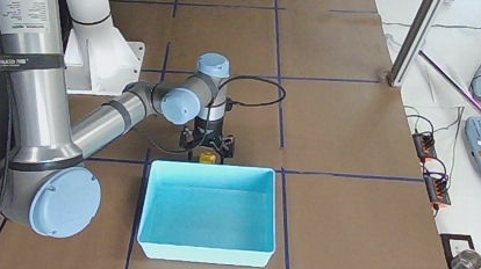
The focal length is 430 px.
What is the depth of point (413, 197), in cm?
118.6
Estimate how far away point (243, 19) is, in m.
1.652
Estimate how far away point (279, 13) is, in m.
1.683
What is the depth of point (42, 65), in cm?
62.5
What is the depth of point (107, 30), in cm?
132.4
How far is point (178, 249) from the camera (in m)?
1.023
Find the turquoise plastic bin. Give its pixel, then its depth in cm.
(214, 213), 114.9 cm
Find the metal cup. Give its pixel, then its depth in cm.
(467, 262), 109.3 cm
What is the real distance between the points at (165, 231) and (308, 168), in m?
0.454
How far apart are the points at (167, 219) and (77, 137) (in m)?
0.376
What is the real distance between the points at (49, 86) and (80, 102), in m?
0.785
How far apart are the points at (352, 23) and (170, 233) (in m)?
1.114
